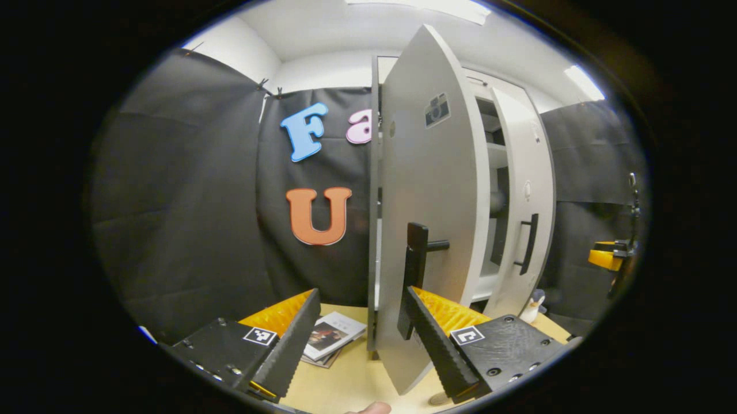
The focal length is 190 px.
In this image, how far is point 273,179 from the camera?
816 millimetres

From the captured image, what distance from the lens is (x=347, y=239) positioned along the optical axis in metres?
0.883

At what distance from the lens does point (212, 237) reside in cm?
50.6

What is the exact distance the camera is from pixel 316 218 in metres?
0.871

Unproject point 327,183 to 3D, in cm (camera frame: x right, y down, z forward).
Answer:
(-19.2, -14.2, 85.6)

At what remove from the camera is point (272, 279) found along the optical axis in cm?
86.9

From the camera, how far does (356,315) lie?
74.1 centimetres

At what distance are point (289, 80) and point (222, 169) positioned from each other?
0.766 m

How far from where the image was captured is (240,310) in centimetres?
56.7

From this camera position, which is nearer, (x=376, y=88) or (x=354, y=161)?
(x=376, y=88)

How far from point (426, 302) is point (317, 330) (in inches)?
23.65

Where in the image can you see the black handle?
(416, 276)

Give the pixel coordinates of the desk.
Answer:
(351, 379)

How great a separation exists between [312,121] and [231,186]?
529mm

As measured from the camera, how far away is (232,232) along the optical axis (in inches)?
23.69

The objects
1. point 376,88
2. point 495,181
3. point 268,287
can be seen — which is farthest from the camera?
point 268,287

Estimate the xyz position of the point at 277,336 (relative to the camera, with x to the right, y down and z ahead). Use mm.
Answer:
(-47, 75, 66)

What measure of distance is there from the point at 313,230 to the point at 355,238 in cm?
21.1

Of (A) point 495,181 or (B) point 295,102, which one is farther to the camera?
(B) point 295,102
